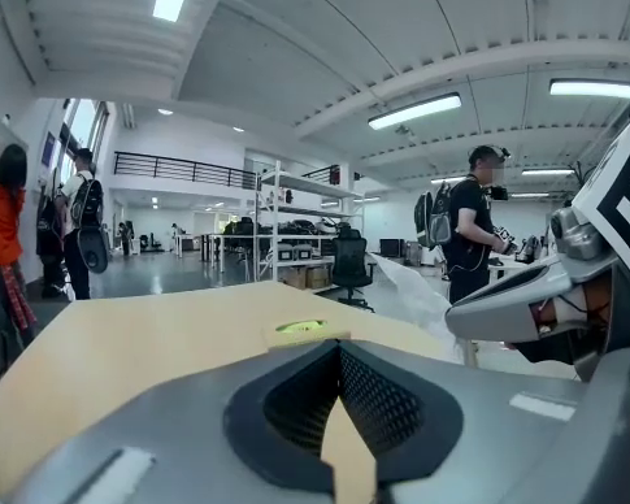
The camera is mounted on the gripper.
I want to know how far the tissue box at x=300, y=331 is from the camera. Measure in feet. Answer in JSON.
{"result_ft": 1.2}
How much distance separates the camera from point x=212, y=346, in feet? Answer in JSON.
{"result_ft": 1.4}
Depth difference? point x=386, y=300 vs. point x=218, y=111. Measure in feet. Answer in JSON.
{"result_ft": 2.5}
